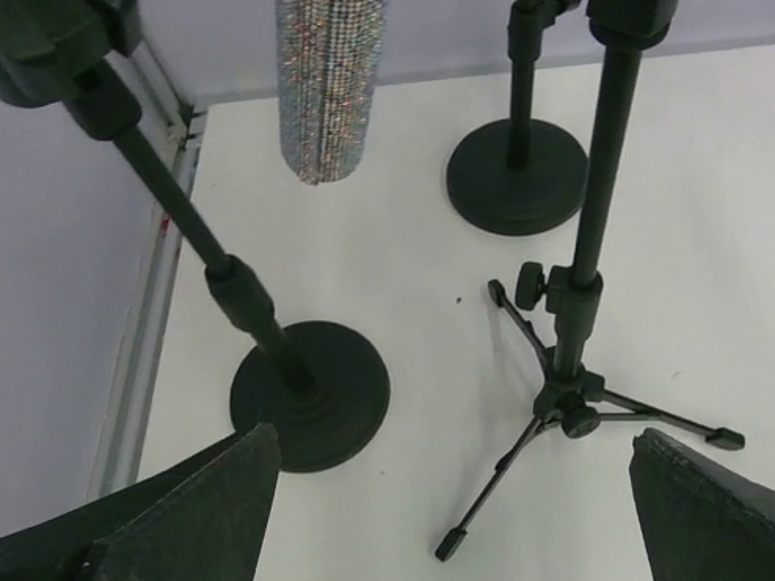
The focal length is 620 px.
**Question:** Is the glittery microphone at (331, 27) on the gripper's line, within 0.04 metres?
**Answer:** Nope.

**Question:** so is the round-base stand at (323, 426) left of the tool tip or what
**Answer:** Yep.

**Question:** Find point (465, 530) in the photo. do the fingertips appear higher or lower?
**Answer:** Higher.

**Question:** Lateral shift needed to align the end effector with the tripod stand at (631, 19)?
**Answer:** Right by 0.044 metres.

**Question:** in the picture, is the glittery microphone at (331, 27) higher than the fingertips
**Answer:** Yep.

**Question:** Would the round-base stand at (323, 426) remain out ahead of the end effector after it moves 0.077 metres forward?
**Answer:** Yep.

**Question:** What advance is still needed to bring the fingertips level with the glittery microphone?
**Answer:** Approx. 0.130 metres.

